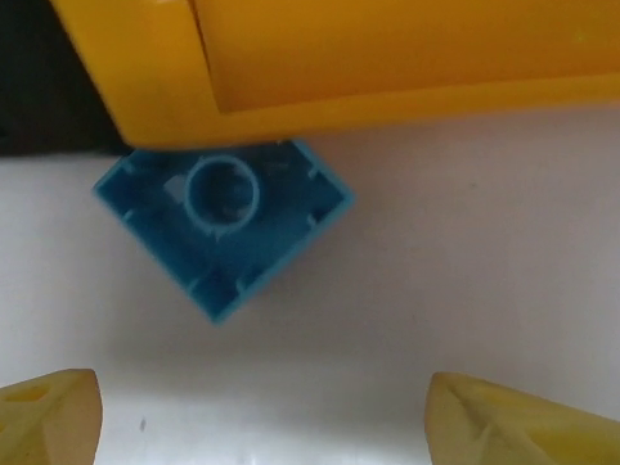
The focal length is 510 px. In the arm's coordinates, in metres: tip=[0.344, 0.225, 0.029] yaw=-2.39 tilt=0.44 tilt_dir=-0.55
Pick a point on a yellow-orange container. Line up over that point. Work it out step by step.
Yellow-orange container: pixel (363, 25)
Spot straight below the gripper: (271, 374)
Gap right in the image ~ 0.015 m
Gap up in the image ~ 0.059 m
Image right, in the arm's axes = (cos(yaw), sin(yaw)) = (cos(-2.39), sin(-2.39)) = (-0.731, -0.683)
Image up, in the arm's axes = (-sin(yaw), cos(yaw)) = (0.683, -0.731)
Move = gap right * image right + gap up * image up = 0.015 * (-0.731, -0.683) + 0.059 * (0.683, -0.731) = (0.029, -0.053) m
Goal = tip + move = (0.344, 0.225) + (0.029, -0.053) = (0.373, 0.172) m
Distance to move = sqrt(0.029**2 + (-0.053)**2) = 0.060 m
Lined up to begin with (within 0.02 m)? 0.060 >= 0.02, so no
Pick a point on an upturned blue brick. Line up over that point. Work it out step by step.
Upturned blue brick: pixel (223, 219)
Spot straight below the gripper: (271, 374)
Gap right in the image ~ -0.009 m
Gap up in the image ~ 0.033 m
Image right, in the arm's axes = (cos(yaw), sin(yaw)) = (cos(-2.39), sin(-2.39)) = (-0.731, -0.683)
Image up, in the arm's axes = (-sin(yaw), cos(yaw)) = (0.683, -0.731)
Move = gap right * image right + gap up * image up = -0.009 * (-0.731, -0.683) + 0.033 * (0.683, -0.731) = (0.029, -0.018) m
Goal = tip + move = (0.344, 0.225) + (0.029, -0.018) = (0.373, 0.207) m
Distance to move = sqrt(0.029**2 + (-0.018)**2) = 0.034 m
Lined up to begin with (within 0.02 m)? 0.034 >= 0.02, so no
